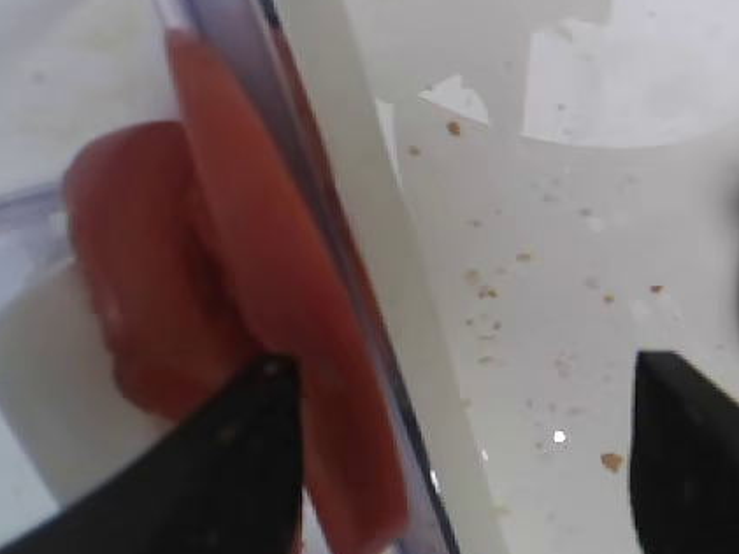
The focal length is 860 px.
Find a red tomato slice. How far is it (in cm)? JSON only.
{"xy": [271, 248], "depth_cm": 11.4}
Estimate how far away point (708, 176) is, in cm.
18.1
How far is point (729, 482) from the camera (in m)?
0.084
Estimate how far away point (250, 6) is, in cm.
15.9
